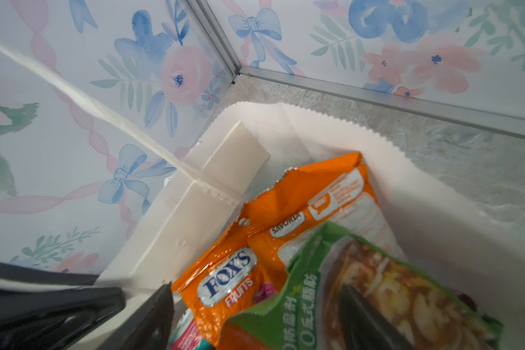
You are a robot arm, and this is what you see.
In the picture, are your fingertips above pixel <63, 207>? no
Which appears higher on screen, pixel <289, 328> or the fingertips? the fingertips
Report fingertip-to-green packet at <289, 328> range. roughly 0.8 inches
